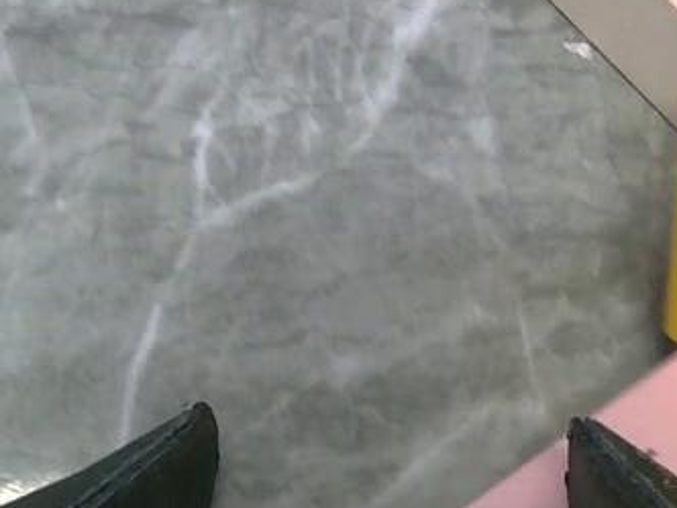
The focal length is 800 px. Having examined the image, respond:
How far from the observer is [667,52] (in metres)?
0.21

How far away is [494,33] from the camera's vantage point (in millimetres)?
224

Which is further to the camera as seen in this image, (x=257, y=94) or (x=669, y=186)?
(x=669, y=186)

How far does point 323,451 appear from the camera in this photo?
0.552 feet

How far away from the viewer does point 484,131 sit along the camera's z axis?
0.690 feet

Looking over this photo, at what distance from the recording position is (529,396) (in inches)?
7.25

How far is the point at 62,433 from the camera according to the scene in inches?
6.25

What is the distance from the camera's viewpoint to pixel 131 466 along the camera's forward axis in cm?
11.3

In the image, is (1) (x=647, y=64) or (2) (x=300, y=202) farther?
(1) (x=647, y=64)

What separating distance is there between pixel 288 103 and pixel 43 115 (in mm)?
55

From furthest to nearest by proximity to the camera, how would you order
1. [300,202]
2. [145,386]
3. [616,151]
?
1. [616,151]
2. [300,202]
3. [145,386]

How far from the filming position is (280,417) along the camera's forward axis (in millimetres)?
169

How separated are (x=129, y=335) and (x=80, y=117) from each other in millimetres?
51

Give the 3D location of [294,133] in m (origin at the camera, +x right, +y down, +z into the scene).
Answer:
(-0.010, -0.028, 0.197)

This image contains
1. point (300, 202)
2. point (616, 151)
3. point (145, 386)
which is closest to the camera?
point (145, 386)

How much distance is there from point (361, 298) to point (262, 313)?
23mm

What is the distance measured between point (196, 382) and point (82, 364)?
0.02 metres

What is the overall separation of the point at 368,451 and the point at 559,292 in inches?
2.56

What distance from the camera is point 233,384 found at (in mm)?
170

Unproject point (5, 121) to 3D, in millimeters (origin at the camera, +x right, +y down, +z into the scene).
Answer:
(-71, -28, 181)

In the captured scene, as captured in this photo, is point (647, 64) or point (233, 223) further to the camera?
point (647, 64)

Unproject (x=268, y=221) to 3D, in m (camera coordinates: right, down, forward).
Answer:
(-0.016, -0.007, 0.186)

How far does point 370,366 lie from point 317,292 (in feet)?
0.07
